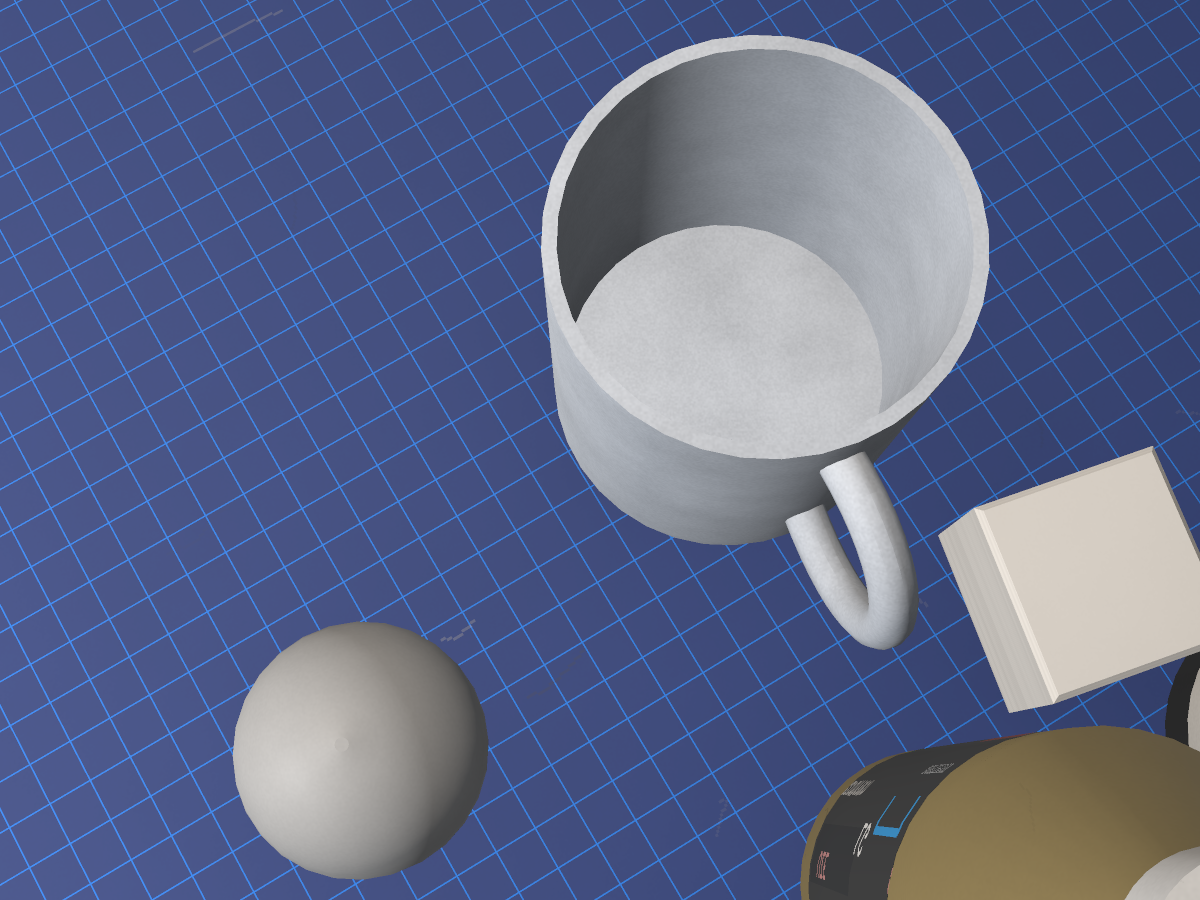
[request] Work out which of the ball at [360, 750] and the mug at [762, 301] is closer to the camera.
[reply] The ball.
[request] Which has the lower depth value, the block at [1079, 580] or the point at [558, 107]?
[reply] The block at [1079, 580].
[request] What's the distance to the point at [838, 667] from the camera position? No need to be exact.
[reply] ~38cm.
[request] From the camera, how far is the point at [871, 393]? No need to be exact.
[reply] ~39cm.
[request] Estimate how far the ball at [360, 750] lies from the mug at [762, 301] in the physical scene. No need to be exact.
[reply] ~16cm.
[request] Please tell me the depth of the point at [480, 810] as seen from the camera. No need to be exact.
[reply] ~37cm.
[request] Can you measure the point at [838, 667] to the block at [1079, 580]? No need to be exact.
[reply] ~6cm.
